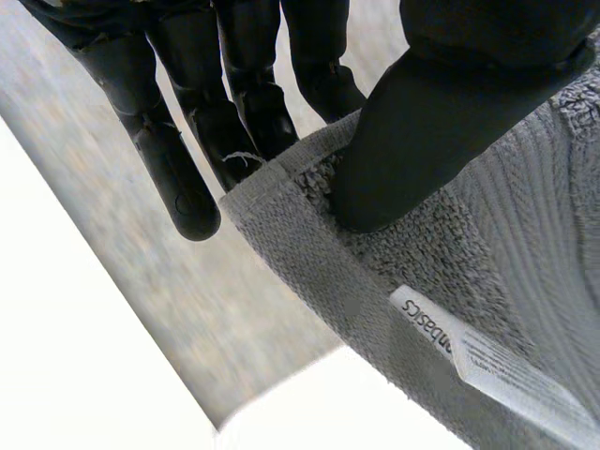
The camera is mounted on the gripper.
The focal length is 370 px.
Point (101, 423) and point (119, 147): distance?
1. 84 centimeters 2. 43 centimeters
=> 2. 43 centimeters
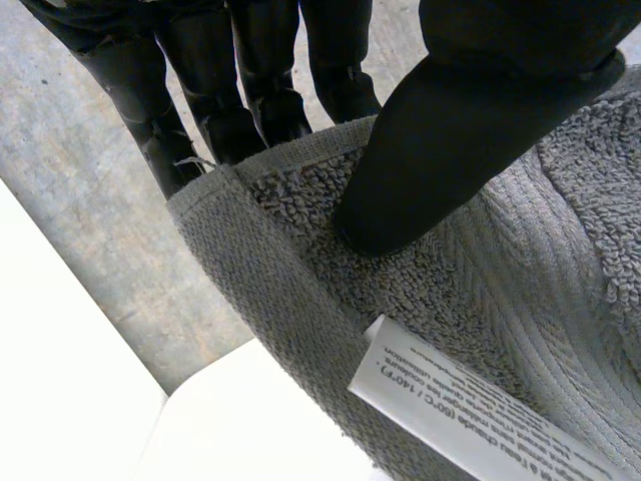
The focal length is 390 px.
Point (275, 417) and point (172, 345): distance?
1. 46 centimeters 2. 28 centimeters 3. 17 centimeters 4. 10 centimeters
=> 2. 28 centimeters
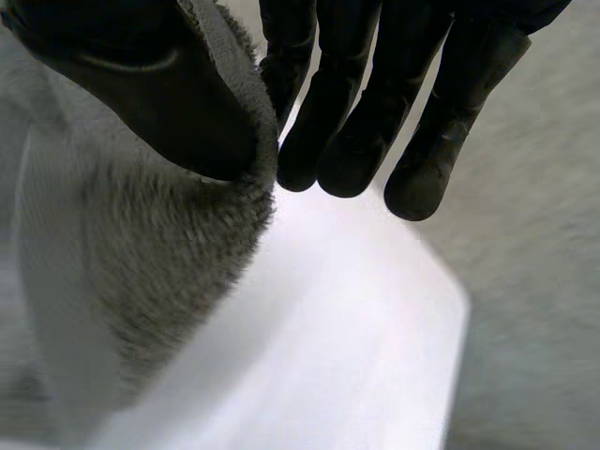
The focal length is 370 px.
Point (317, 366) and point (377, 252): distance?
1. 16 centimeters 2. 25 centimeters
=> 2. 25 centimeters
